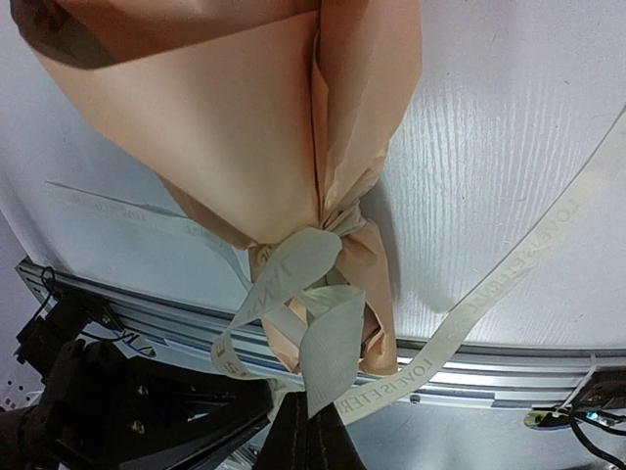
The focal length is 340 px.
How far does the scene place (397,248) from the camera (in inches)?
8.73

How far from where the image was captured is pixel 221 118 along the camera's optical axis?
0.307 feet

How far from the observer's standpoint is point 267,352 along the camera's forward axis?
0.35 m

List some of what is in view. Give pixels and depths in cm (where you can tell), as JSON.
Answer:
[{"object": "tan paper", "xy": [245, 136], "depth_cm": 10.3}, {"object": "cream ribbon", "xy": [323, 344]}]

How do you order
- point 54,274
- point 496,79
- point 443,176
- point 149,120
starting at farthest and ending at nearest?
point 54,274 > point 443,176 > point 496,79 > point 149,120

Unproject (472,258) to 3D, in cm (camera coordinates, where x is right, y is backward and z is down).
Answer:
(11.2, -20.7, 1.6)

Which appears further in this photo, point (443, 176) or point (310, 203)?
point (443, 176)

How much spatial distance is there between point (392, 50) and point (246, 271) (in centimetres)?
22.6

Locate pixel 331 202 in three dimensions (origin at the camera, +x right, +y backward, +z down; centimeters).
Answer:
(1.1, -14.9, -1.5)

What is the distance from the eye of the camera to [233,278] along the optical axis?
303mm

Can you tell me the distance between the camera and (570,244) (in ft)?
0.57

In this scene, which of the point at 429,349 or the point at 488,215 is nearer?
the point at 488,215

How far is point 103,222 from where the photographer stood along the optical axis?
12.77 inches

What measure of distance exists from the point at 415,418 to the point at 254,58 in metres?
0.41

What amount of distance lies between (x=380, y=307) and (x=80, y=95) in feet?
0.56

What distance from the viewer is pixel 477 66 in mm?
136

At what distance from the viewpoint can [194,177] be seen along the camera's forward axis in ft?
0.35

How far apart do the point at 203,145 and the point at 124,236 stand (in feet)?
0.92
